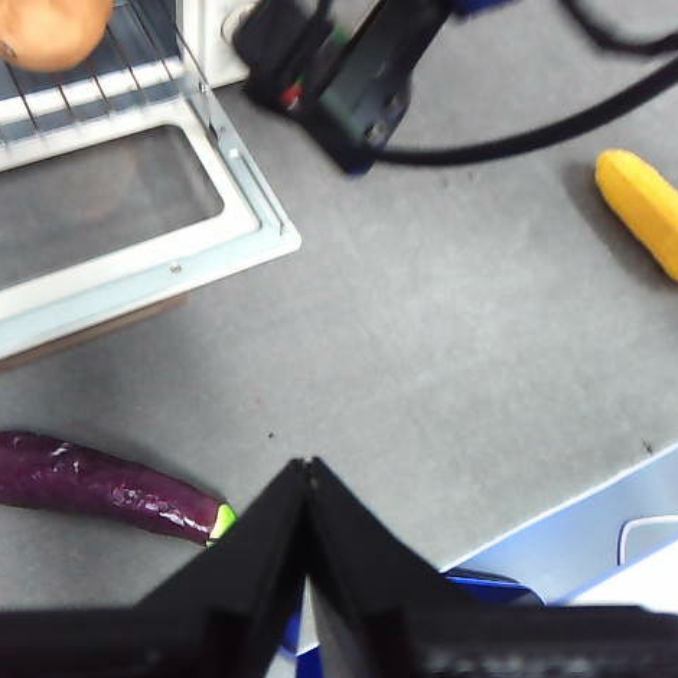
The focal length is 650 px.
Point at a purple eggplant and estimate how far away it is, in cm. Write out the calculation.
Position in the image: (94, 483)
Edges: (94, 516), (107, 453)
Size in the image = √((107 - 94)² + (516 - 453)²) = 64 px
Physical size ≈ 3.6 cm
Distance = focal length × physical size / size in the image = 650 × 3.6 / 64 = 36.6 cm
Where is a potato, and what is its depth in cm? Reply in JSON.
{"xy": [46, 29], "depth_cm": 38.9}
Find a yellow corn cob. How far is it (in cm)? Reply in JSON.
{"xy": [662, 219], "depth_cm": 50.8}
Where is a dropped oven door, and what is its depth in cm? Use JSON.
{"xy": [51, 217], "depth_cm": 47.0}
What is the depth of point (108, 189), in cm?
48.5
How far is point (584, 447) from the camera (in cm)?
46.5
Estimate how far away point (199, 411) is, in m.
0.433
